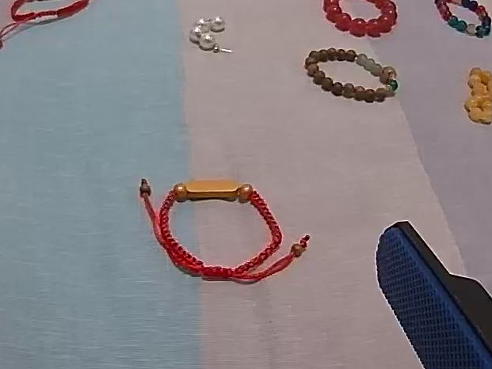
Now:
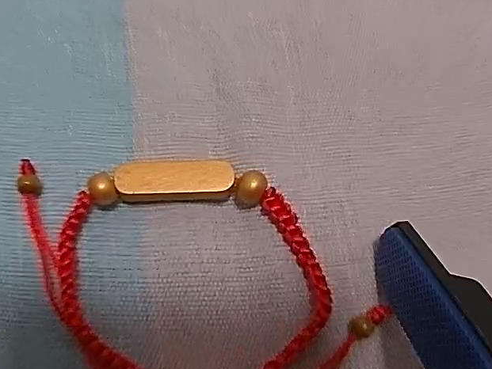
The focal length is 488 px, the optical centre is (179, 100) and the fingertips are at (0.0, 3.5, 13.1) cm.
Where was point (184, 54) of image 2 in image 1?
[213, 139]
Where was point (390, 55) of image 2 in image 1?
[317, 141]
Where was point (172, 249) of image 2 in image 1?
[208, 219]
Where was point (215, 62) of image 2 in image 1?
[227, 142]
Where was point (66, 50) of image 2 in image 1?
[155, 136]
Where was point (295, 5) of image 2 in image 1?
[269, 116]
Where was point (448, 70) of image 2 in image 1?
[349, 147]
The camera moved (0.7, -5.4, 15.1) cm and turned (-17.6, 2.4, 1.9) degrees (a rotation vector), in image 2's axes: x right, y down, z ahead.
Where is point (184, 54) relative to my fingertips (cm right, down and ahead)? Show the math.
In image 1: (213, 139)
Lens distortion: small
Corrected for the turn = (213, 139) rotated by (17.6, -2.4, -1.9) degrees = (192, -14)
Shift in y = -14 - 54 = -68 px
Pixels from centre = -14 - 100 = -114 px
Depth = (focal length * move down - pixels from centre * move ahead) / shift = (488 * (-5.4) - (-114) * 15.1) / (-68) = (-2635.2 - (-1721.4)) / (-68) = -913.8 / (-68) = 13.4 cm
Right of the camera = (x - centre x) * depth / focal length = (184 - 179) * 13.4 / 488 = 0.1 cm
Down from the camera = (y - centre y) * depth / focal length = (54 - 100) * 13.4 / 488 = -1.3 cm
From the fingertips = (right, down, depth) - fingertips = (0.1, -1.3, 13.4) - (0.0, 3.5, 13.1) = (0.1, -4.8, 0.3) cm
Would closing now pinch that exact spot? no
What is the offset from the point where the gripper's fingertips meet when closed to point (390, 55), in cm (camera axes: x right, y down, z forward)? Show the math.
In image 1: (317, 141)
Lens distortion: too large to triangulate
Depth by eye ~ 14.1 cm
Right of the camera ~ 6.5 cm
Down from the camera ~ -1.4 cm
From the fingertips = (right, down, depth) - fingertips = (6.5, -1.4, 14.1) - (0.0, 3.5, 13.1) = (6.5, -4.9, 1.0) cm
Would closing now pinch that exact spot? no
